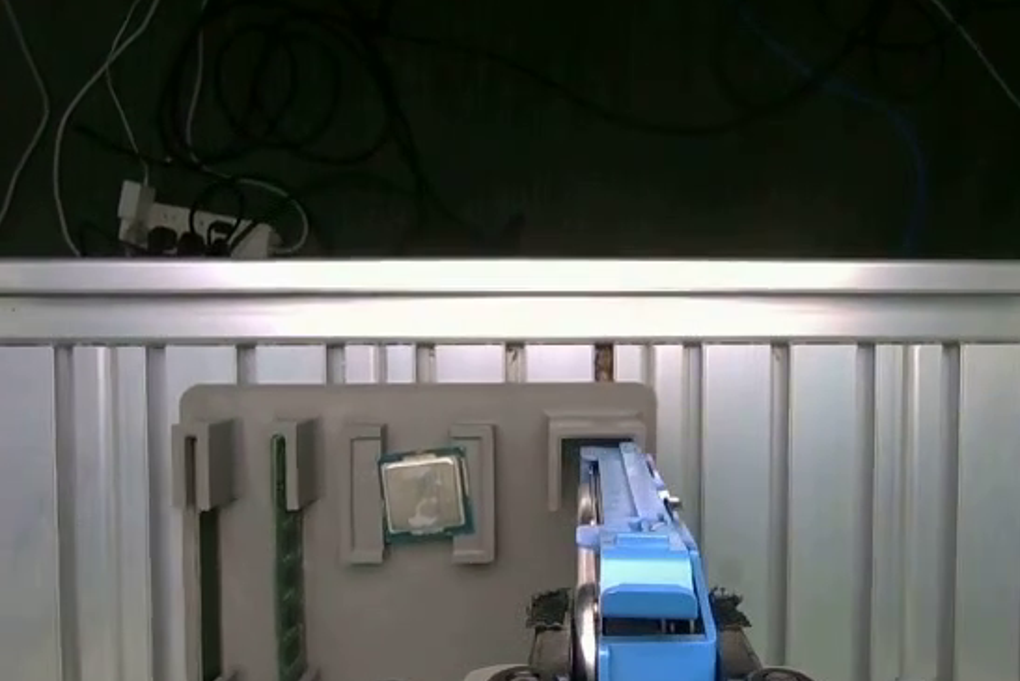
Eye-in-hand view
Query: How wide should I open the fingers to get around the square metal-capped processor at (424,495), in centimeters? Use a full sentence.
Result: A gripper closing on the square metal-capped processor at (424,495) needs an opening of about 3.5 cm.
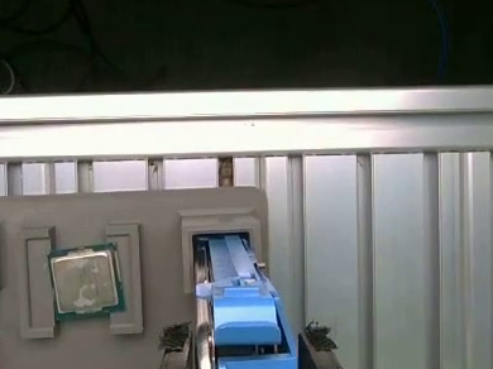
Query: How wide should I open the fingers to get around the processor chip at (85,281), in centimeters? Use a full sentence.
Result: A gripper closing on the processor chip at (85,281) needs an opening of about 3.6 cm.
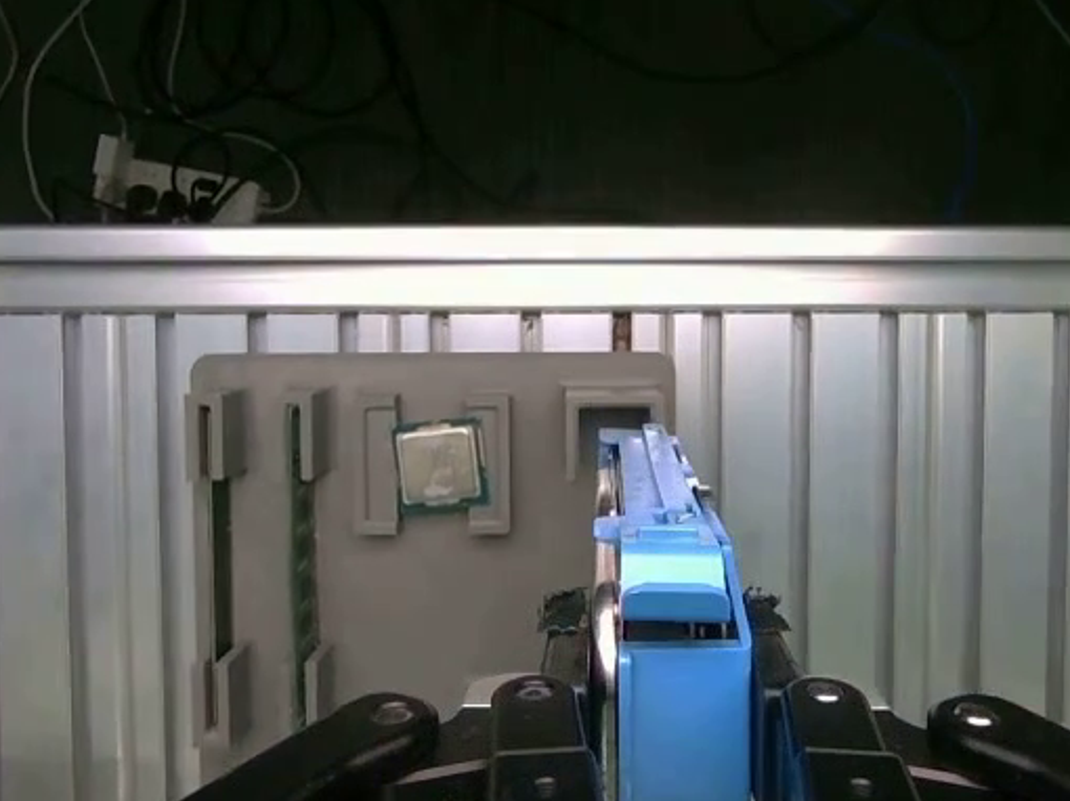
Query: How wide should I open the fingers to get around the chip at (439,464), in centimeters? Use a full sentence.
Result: A gripper closing on the chip at (439,464) needs an opening of about 3.6 cm.
